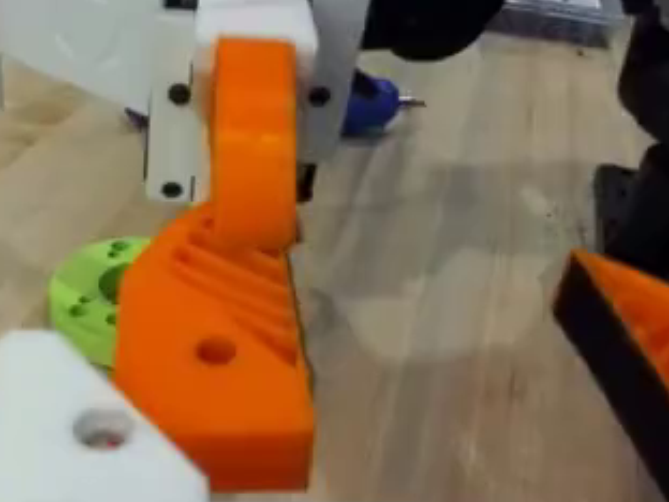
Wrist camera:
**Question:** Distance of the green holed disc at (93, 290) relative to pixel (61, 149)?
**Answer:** about 18.2 cm

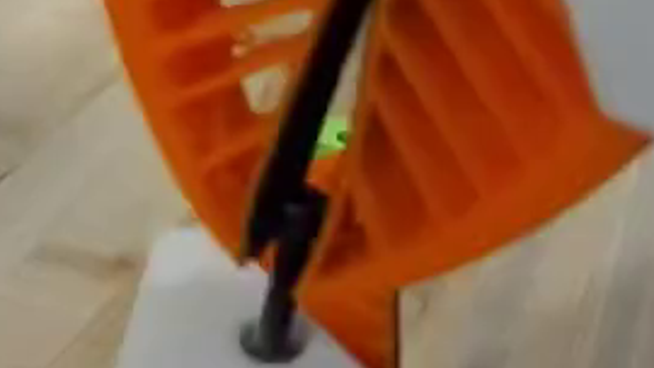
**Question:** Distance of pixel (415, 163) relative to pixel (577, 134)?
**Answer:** about 2.4 cm

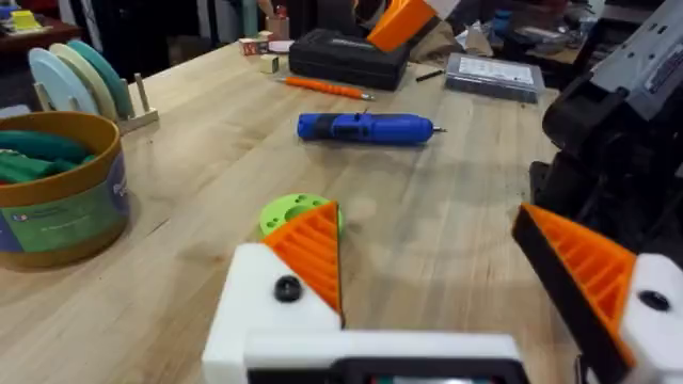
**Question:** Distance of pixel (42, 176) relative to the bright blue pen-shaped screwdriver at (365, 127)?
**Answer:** about 38.6 cm

